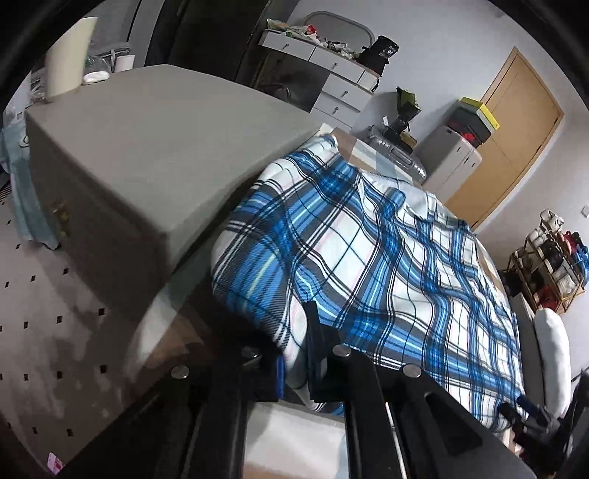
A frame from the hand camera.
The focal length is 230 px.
In the depth comparison of the surface at x=172, y=220 and the surface at x=373, y=73, the closer one is the surface at x=172, y=220.
Straight-line distance, the surface at x=373, y=73 to the surface at x=343, y=67: 204 millimeters.
From the camera's viewpoint, the closer of the surface at x=343, y=67 and the surface at x=297, y=420 is the surface at x=297, y=420.
